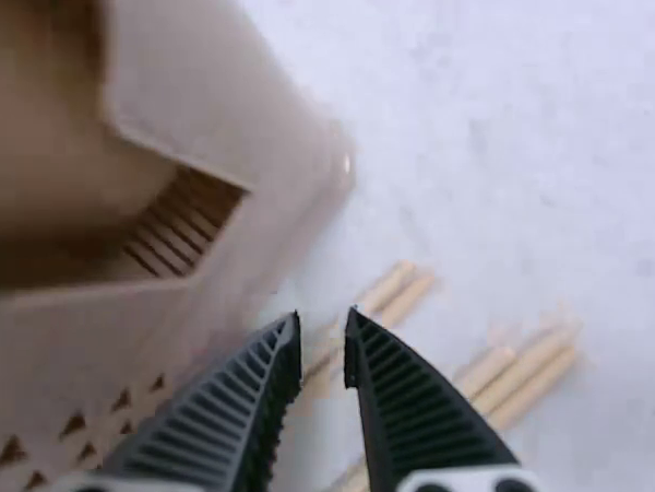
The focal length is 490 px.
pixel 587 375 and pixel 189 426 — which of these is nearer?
pixel 189 426

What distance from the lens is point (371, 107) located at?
0.533ft

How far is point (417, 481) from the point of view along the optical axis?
77 millimetres

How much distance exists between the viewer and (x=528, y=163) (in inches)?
5.98

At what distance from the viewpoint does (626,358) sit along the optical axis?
0.143m

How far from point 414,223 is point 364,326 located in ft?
0.162

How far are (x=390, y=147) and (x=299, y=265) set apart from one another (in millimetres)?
49

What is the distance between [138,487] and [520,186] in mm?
129

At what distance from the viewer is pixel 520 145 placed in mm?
153

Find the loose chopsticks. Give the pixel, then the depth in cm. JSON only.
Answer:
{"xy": [526, 367], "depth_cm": 14.9}

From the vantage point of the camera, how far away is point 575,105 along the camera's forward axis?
5.88 inches

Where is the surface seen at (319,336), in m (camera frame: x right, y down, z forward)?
(-0.003, 0.030, 0.163)

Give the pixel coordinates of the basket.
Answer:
(221, 98)

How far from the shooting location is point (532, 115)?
0.499 feet

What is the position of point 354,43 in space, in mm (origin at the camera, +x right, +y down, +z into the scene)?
(9, -68, 164)

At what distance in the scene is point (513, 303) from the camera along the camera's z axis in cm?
15.1

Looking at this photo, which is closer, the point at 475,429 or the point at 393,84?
the point at 475,429
